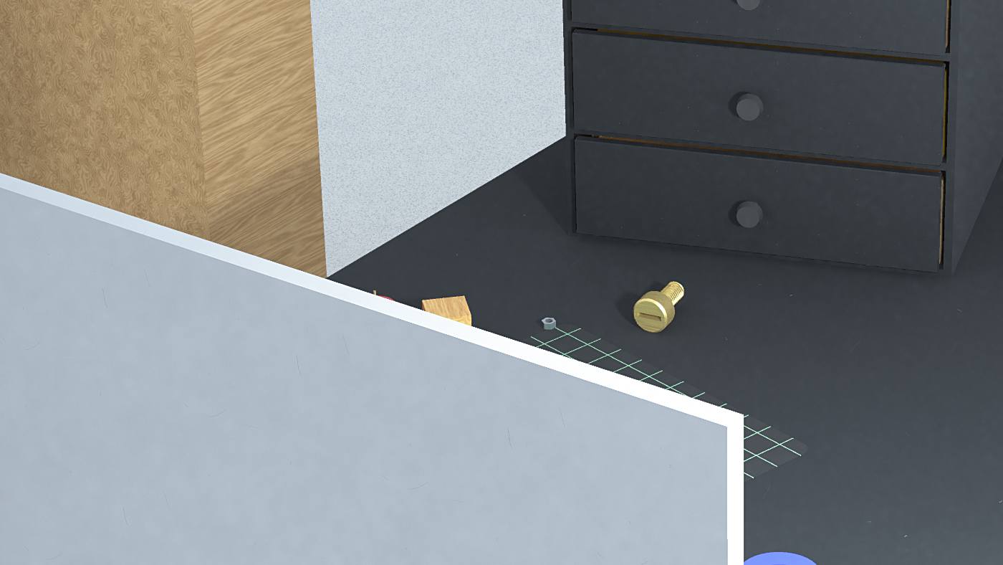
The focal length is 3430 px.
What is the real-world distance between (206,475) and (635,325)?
801mm

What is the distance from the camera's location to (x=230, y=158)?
4360 mm

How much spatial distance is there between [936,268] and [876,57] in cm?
23.4

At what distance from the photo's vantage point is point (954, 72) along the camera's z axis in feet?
11.233

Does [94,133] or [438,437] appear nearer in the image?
[438,437]

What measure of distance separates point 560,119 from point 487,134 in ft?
0.444

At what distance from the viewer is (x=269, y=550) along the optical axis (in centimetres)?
274.3

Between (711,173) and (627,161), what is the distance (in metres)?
0.090

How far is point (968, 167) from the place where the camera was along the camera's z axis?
355.9cm

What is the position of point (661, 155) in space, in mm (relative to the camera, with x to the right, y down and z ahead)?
(166, -132, 3552)

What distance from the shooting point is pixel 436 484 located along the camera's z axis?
2.593 metres

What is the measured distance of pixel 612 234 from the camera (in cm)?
361.2

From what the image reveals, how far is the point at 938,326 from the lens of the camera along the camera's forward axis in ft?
11.265

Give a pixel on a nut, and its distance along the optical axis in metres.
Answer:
(549, 323), 3.450 metres

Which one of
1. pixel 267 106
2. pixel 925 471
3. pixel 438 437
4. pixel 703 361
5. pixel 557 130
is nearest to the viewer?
pixel 438 437

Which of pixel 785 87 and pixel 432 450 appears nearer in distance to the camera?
pixel 432 450

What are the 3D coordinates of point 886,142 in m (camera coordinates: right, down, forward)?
(0.390, -0.142, 3.468)

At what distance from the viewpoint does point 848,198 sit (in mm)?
3509
